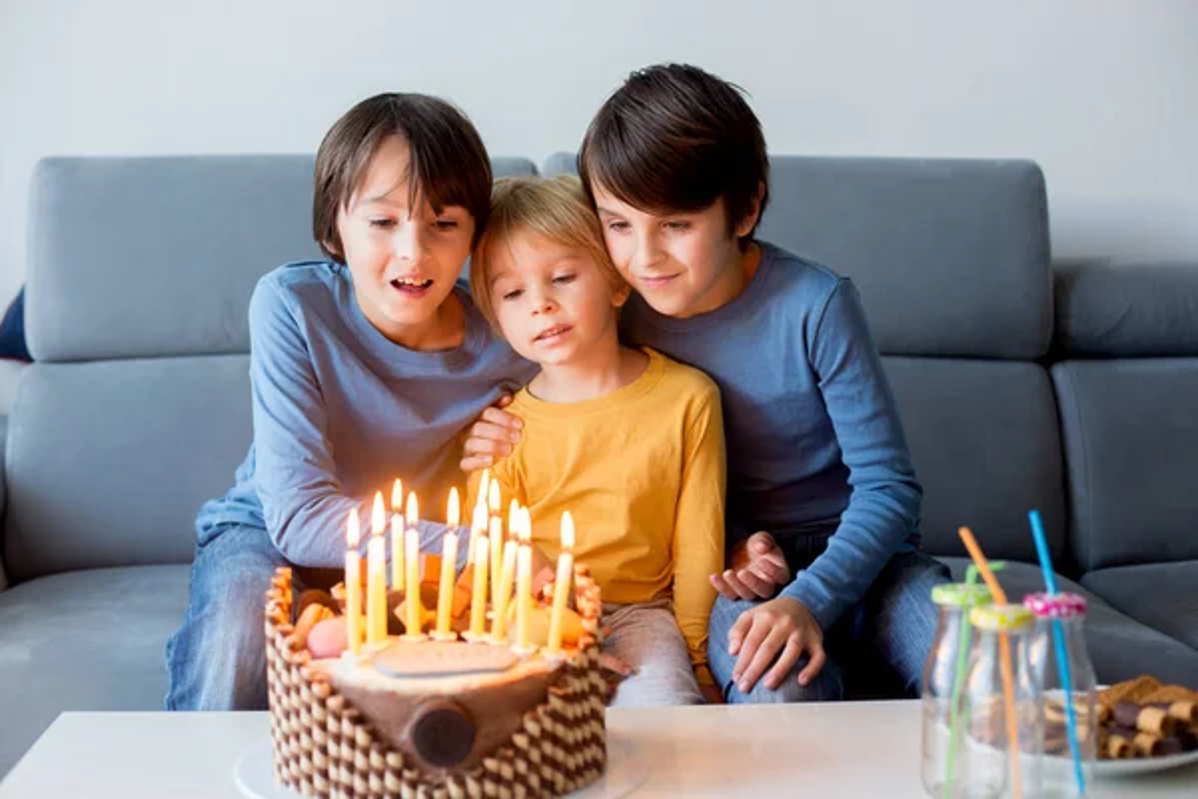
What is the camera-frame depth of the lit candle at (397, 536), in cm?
127.8
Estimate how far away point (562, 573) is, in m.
1.197
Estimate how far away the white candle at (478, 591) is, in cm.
124.1
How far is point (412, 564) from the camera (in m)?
1.226
